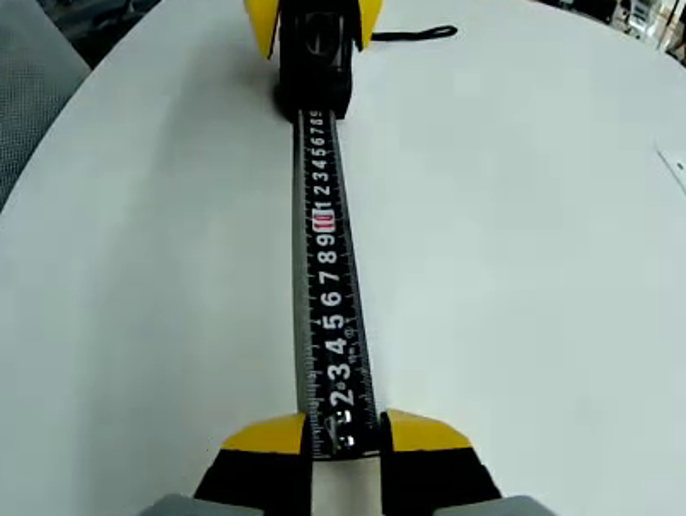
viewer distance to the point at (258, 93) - 0.246 m
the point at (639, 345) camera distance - 0.146 m
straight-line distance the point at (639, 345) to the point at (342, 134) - 0.221 m
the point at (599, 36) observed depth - 0.432 m
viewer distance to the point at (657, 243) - 0.184 m
